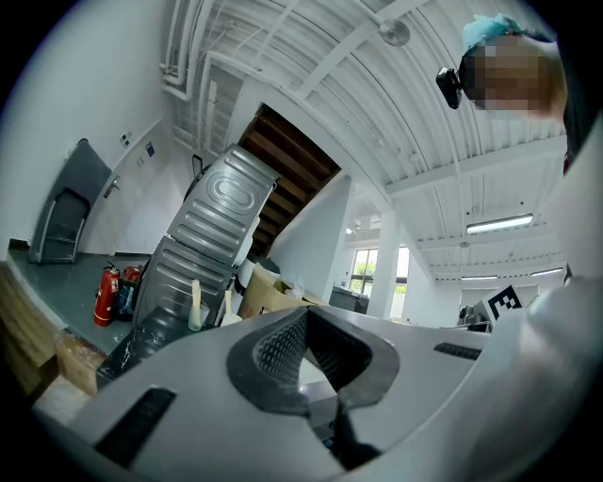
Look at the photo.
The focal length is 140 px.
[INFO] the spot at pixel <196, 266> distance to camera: 29.3 inches
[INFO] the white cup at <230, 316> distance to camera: 22.1 inches
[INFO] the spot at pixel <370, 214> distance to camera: 118.9 inches
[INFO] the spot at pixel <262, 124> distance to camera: 53.8 inches
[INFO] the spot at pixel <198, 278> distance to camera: 29.2 inches
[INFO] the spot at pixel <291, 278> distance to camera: 69.2 inches
